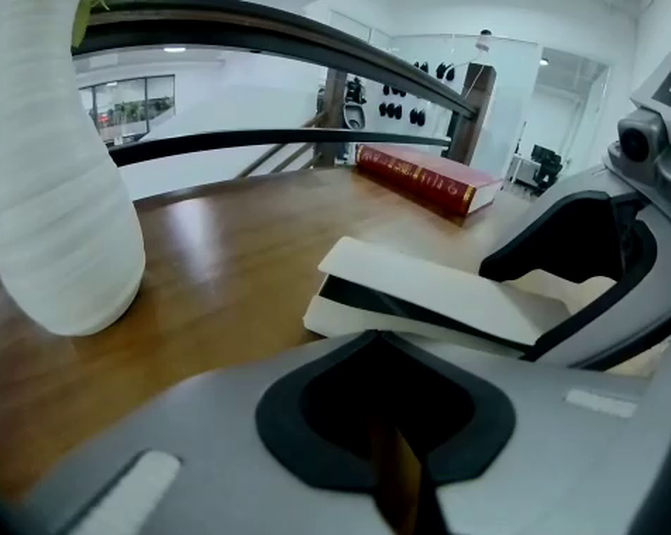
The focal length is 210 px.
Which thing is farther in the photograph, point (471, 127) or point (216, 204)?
point (471, 127)

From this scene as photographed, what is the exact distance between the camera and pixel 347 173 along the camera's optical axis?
0.369 meters

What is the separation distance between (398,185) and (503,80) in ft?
10.695

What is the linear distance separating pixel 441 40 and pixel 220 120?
3.201m

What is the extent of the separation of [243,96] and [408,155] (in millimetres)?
1804

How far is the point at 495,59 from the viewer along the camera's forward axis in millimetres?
1456

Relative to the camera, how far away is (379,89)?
281.0 cm

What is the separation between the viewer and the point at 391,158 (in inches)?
13.43

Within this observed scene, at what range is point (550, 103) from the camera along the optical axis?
85.42 inches

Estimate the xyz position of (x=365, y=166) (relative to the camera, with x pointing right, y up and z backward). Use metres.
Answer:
(0.057, 0.202, -0.392)

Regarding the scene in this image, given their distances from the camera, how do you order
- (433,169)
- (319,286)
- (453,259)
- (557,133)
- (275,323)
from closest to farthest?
(275,323) < (319,286) < (453,259) < (433,169) < (557,133)

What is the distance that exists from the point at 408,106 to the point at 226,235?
3763mm

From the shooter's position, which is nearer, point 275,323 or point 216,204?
point 275,323

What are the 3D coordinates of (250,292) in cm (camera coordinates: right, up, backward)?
(-5.9, -1.8, -14.7)

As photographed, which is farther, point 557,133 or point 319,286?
point 557,133

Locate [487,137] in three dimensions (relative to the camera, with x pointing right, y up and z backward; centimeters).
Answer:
(208.0, 179.0, -212.8)

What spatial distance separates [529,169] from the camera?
10.907 feet

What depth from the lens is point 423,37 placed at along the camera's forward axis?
187.6 cm

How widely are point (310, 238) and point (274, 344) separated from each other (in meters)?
0.107

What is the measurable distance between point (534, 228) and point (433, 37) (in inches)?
154.34

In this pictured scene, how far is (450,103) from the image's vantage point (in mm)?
626

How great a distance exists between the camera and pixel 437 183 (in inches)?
11.22

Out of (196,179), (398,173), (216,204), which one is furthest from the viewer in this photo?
(196,179)
